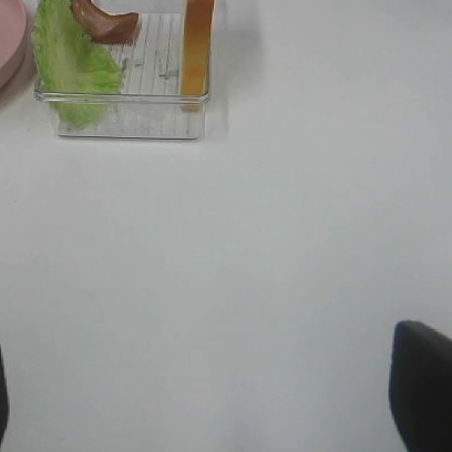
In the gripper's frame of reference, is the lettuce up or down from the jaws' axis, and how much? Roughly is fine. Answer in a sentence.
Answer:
In the wrist view, the vertical jog that puts the tool tip in line with the lettuce is 29 millimeters up.
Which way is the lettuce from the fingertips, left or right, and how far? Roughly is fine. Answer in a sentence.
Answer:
Seen from the wrist camera, the lettuce is offset from the fingertips by 91 millimeters to the left.
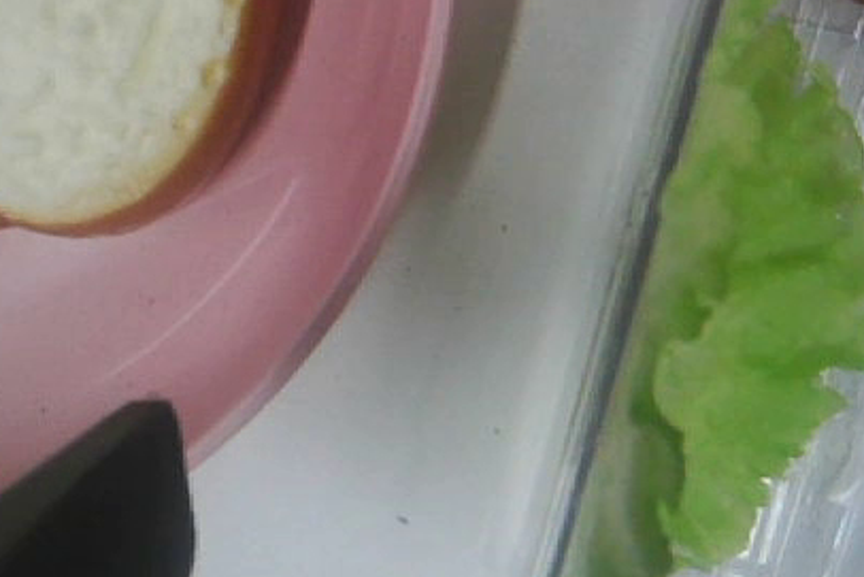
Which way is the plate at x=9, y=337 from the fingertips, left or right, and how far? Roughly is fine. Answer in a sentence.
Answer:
Seen from the wrist camera, the plate is offset from the fingertips by 89 millimeters to the left.
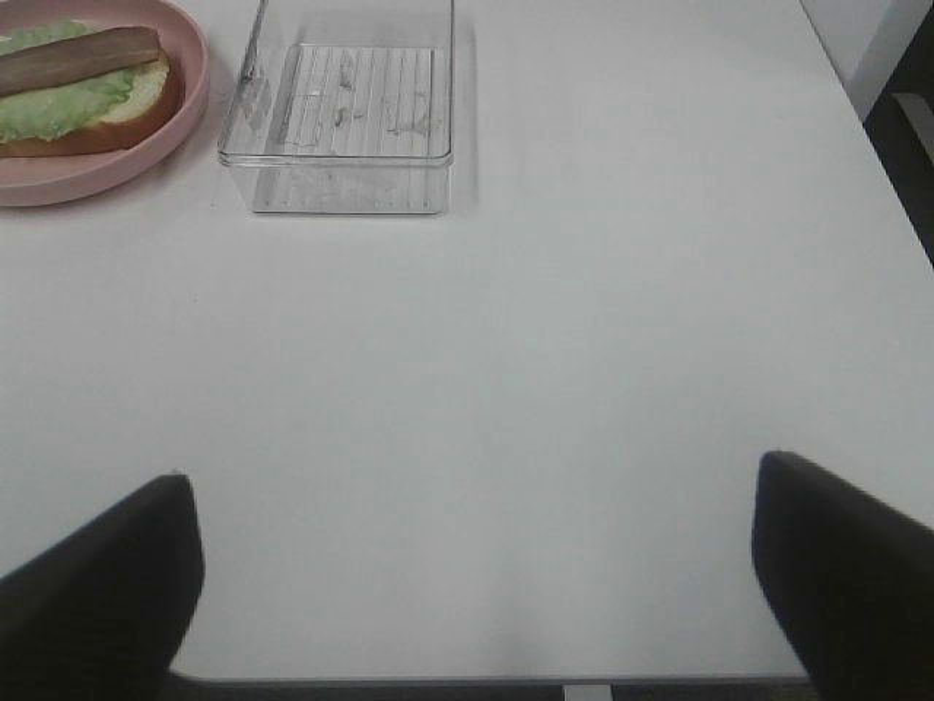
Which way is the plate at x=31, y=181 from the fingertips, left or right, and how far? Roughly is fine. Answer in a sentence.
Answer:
Seen from the wrist camera, the plate is offset from the fingertips by 244 millimeters to the left.
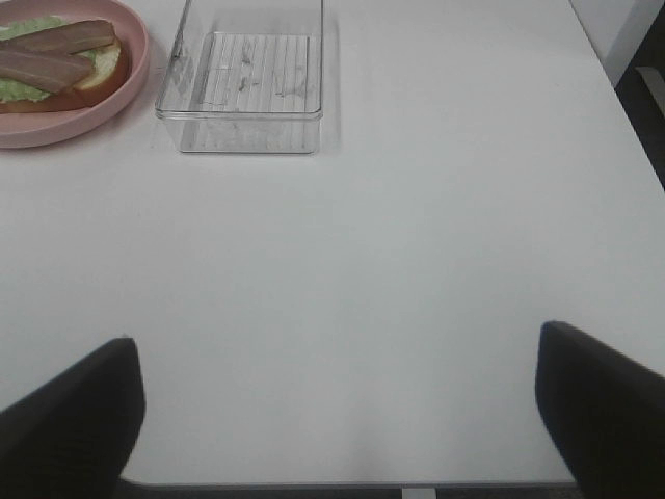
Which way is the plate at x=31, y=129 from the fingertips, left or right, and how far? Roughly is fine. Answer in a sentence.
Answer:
Seen from the wrist camera, the plate is offset from the fingertips by 236 millimeters to the left.
